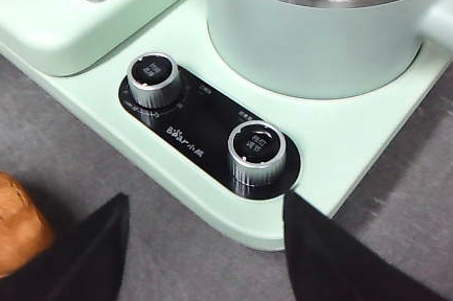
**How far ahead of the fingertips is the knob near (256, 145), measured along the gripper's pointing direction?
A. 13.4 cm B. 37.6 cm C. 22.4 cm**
A.

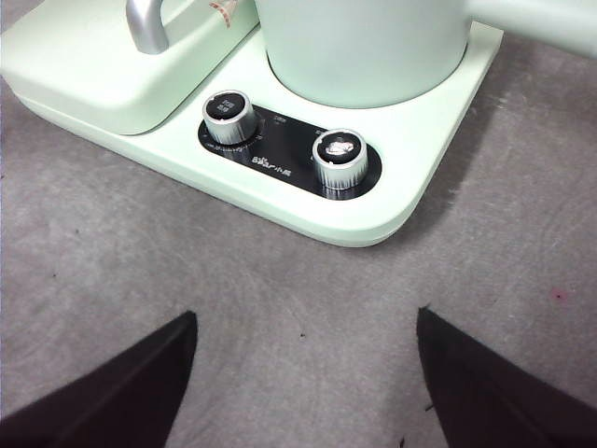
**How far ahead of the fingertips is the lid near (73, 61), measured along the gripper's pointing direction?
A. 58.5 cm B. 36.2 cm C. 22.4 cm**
C.

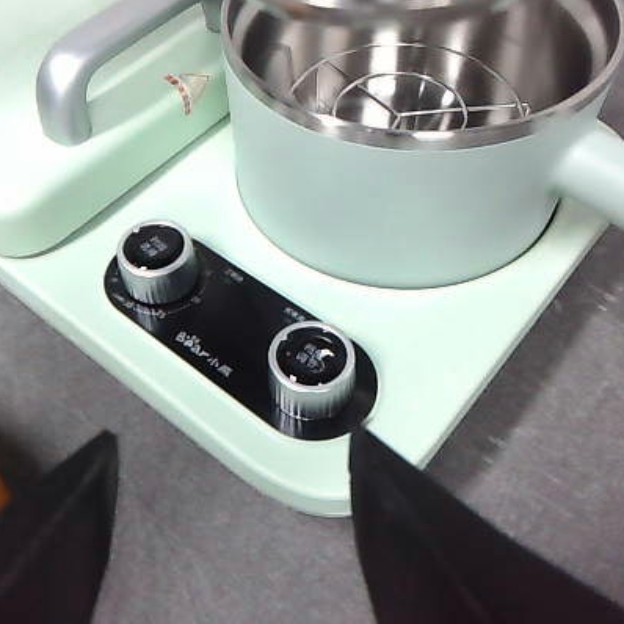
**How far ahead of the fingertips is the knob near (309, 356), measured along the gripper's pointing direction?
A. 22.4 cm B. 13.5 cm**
B.

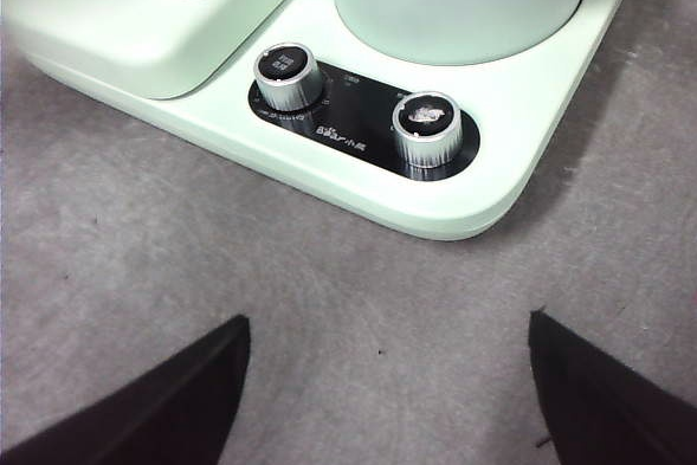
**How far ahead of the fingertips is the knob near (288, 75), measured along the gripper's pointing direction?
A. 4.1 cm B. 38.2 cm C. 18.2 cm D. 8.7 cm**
C.

